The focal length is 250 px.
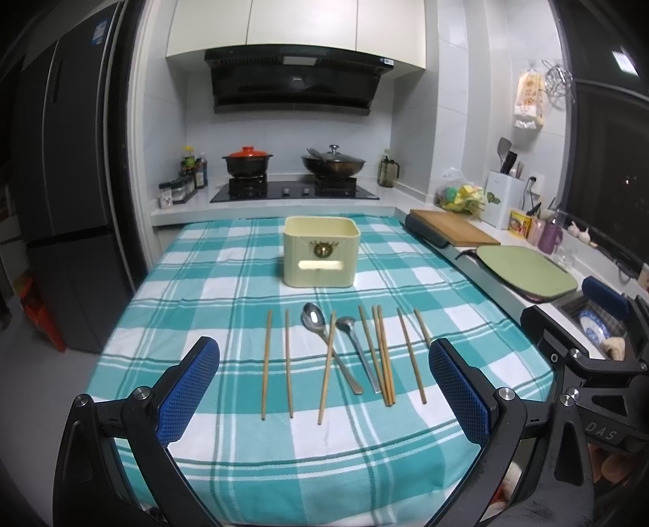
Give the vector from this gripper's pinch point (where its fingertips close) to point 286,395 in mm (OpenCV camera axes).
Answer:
(-50, 141, 181)

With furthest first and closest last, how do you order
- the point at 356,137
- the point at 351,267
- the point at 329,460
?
the point at 356,137
the point at 351,267
the point at 329,460

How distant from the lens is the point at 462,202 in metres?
0.95

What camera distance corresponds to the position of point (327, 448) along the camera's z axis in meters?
0.24

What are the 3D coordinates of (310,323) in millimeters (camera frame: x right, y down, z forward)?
(-20, 97, 434)

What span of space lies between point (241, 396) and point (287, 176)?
4.346ft

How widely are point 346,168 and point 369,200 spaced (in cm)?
18.8

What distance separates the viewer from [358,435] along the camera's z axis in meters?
0.26

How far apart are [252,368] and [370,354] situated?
0.19 m

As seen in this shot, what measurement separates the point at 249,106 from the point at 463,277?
4.461 feet

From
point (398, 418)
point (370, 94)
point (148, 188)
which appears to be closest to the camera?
point (398, 418)

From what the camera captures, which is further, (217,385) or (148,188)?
(148,188)

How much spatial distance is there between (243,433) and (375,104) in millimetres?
1648

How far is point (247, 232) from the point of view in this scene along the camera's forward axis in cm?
81.7

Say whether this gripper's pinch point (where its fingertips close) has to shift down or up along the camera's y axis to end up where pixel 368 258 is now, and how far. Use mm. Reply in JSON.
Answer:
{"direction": "up", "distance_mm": 61}

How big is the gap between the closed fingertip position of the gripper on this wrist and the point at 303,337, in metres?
0.30

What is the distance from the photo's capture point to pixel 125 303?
2.922 feet

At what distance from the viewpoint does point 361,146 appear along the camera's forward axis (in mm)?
1407

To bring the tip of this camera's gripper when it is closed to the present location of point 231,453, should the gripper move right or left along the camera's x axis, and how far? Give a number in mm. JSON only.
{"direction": "left", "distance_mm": 107}

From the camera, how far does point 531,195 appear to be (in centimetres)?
74.9

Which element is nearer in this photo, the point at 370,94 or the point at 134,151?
the point at 134,151

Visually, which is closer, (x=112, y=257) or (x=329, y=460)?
(x=329, y=460)

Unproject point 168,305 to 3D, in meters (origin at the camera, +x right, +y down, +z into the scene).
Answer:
(-0.326, 0.079, 0.453)

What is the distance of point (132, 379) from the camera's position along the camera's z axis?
283 millimetres

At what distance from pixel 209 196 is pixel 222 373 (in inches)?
37.16

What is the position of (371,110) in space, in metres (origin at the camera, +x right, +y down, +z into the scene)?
(0.301, -0.970, 1.298)

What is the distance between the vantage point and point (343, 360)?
1.241 feet
